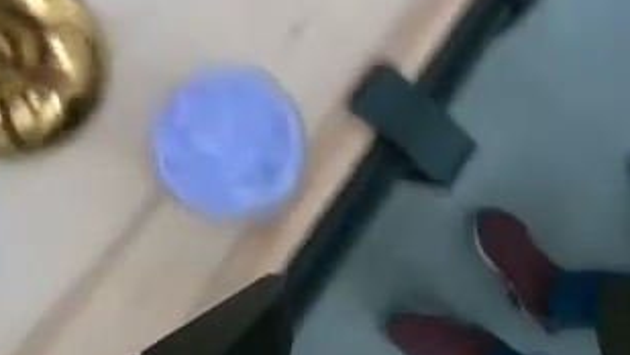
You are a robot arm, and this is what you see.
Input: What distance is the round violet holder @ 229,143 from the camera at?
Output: 9 inches
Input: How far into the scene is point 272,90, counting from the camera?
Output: 9 inches
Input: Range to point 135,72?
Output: 10 inches
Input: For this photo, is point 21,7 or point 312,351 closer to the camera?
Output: point 21,7
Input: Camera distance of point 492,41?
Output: 11 inches
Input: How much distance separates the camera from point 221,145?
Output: 9 inches
